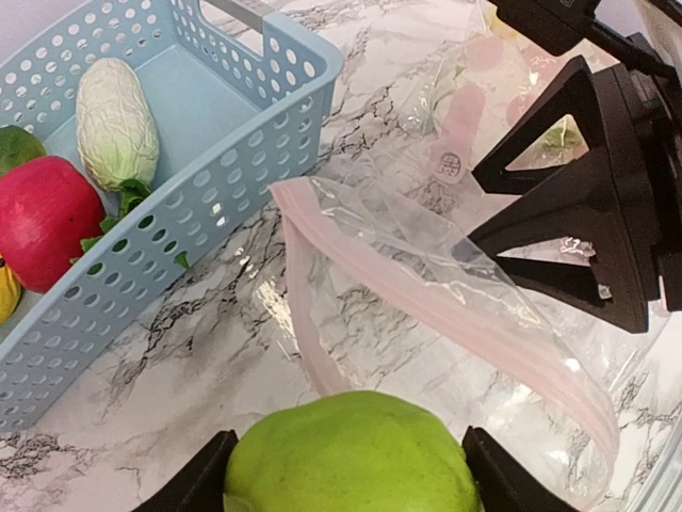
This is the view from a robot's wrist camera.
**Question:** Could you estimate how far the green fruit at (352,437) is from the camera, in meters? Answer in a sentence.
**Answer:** Seen from the camera, the green fruit at (352,437) lies at a depth of 0.065 meters.

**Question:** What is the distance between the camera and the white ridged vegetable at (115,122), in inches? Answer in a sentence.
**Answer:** The distance between the lens and the white ridged vegetable at (115,122) is 6.7 inches.

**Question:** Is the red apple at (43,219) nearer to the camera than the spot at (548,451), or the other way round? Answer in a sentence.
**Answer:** In this photo, of the spot at (548,451) and the red apple at (43,219), the one closer to the camera is the red apple at (43,219).

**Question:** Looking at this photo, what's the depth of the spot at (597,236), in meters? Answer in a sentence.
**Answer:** The spot at (597,236) appears at a camera distance of 0.079 meters.

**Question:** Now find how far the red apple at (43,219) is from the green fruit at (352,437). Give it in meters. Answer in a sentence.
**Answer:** The straight-line distance between the green fruit at (352,437) and the red apple at (43,219) is 0.175 meters.

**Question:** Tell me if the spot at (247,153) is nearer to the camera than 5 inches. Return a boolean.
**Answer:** False

